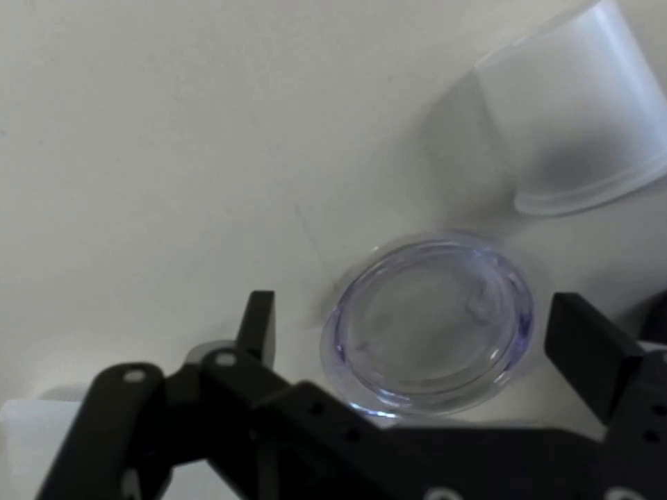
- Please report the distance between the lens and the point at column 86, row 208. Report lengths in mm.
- About 173 mm.
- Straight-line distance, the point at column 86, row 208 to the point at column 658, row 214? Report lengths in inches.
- About 8.1 in.
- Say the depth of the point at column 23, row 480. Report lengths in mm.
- About 186 mm.
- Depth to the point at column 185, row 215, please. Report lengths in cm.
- About 17.7 cm.
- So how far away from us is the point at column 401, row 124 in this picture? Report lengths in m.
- About 0.169 m.
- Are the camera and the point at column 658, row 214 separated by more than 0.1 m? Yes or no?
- Yes.
